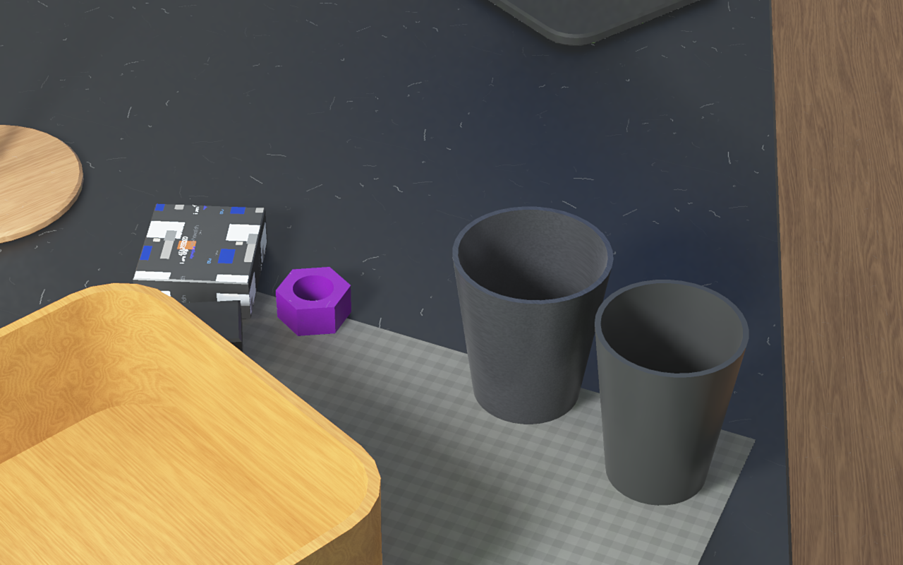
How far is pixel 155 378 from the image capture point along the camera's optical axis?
3.326 ft

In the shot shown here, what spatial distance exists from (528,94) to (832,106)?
1417 millimetres

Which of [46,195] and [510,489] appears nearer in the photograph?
[510,489]

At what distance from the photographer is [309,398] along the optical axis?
1.040 metres

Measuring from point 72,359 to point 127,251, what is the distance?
0.551 feet

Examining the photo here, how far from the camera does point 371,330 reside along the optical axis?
1088 millimetres

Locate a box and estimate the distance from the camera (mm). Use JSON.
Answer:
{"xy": [204, 253], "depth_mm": 1099}

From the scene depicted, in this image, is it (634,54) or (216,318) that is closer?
(216,318)

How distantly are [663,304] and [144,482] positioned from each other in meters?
0.293

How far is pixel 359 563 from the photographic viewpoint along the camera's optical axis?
86.3 cm

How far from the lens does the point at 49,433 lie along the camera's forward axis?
100.6cm

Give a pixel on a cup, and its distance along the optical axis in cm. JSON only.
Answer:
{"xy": [663, 407], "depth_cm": 92.2}

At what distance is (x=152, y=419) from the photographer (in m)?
1.020

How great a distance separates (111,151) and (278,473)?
364 millimetres

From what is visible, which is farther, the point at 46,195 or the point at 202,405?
the point at 46,195

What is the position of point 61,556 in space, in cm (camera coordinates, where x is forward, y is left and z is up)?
(93.8, 20.0, -14.0)

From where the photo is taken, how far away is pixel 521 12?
1.370m

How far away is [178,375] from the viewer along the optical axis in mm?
997

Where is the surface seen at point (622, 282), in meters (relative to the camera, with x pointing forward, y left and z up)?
(1.129, -0.105, 0.000)
